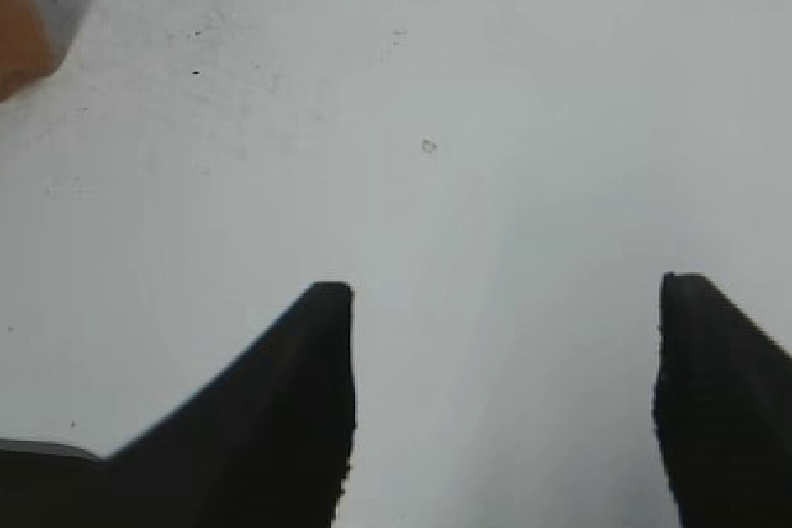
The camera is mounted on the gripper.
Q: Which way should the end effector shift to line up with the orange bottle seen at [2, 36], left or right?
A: Left, judging by the image.
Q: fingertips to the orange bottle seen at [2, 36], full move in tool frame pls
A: It's 0.242 m left, 0.035 m down and 0.305 m forward in the gripper's frame.
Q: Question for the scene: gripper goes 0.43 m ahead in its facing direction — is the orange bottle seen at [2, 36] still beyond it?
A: nope
